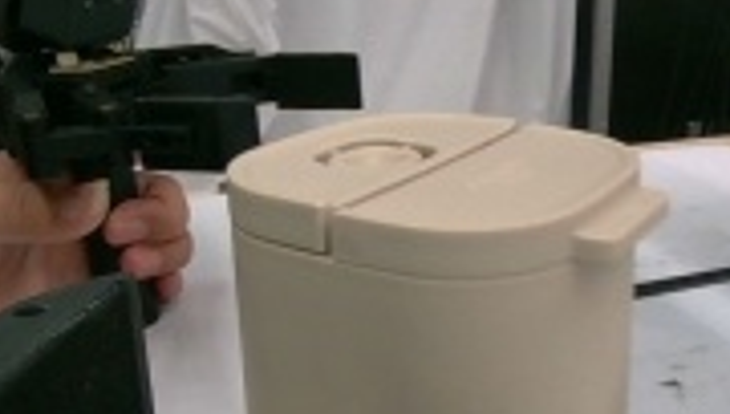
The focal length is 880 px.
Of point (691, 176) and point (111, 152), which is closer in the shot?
point (111, 152)

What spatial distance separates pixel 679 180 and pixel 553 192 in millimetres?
468

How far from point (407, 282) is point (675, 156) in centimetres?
54.7

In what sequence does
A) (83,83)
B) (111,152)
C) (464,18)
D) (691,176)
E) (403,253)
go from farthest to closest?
1. (464,18)
2. (691,176)
3. (83,83)
4. (111,152)
5. (403,253)

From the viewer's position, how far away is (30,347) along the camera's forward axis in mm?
80

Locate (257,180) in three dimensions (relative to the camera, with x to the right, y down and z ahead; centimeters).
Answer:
(-1.5, -0.4, 13.4)

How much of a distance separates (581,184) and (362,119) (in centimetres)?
5.5

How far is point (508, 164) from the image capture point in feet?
0.47

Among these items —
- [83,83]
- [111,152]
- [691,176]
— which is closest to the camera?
[111,152]

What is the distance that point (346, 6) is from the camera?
5.987 ft

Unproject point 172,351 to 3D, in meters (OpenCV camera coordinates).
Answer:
(-0.076, 0.059, 0.370)

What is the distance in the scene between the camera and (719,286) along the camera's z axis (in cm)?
39.7

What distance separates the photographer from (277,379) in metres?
0.14

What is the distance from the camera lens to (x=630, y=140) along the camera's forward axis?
79.23 inches

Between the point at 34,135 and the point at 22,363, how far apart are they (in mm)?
227

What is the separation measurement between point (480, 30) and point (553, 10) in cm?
16.0

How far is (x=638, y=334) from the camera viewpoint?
354mm

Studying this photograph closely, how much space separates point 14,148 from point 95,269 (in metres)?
0.08

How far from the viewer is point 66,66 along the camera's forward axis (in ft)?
1.12

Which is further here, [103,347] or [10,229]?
[10,229]

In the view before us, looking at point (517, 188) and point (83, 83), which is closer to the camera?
point (517, 188)

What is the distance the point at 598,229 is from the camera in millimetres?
120

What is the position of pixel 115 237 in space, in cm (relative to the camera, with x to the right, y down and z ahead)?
(-9.6, 1.2, 36.5)
